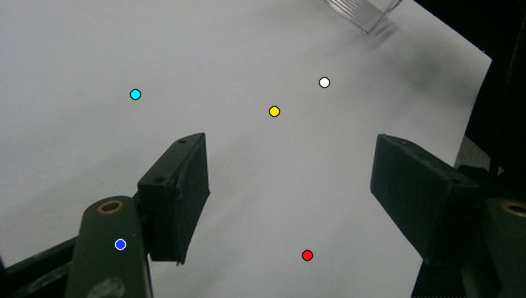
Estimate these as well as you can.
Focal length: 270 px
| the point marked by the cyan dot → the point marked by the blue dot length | 154 mm. |
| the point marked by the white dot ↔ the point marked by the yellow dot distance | 76 mm. |
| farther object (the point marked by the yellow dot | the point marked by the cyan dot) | The point marked by the yellow dot. |
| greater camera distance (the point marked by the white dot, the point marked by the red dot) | The point marked by the white dot. |
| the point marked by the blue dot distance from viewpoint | 58 mm. |
